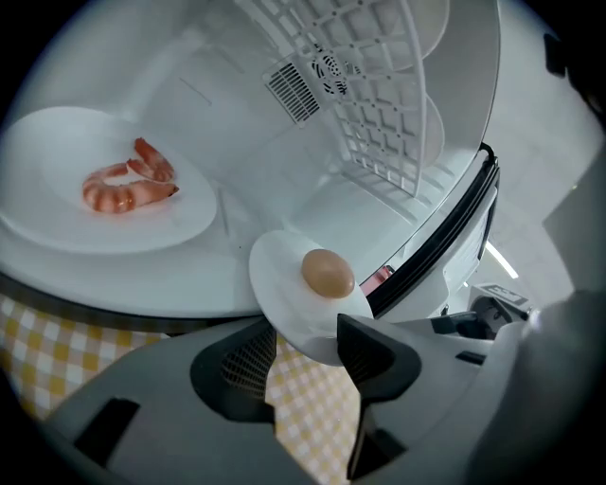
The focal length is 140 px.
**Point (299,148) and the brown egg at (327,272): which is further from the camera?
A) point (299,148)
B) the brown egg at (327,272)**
A

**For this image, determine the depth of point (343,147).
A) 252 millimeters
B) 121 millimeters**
A

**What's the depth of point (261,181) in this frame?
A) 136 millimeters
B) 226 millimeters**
B

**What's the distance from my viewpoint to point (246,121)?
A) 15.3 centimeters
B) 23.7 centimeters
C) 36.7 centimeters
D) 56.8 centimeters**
A

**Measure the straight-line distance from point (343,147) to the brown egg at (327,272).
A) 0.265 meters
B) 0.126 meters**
A

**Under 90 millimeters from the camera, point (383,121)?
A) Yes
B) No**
B

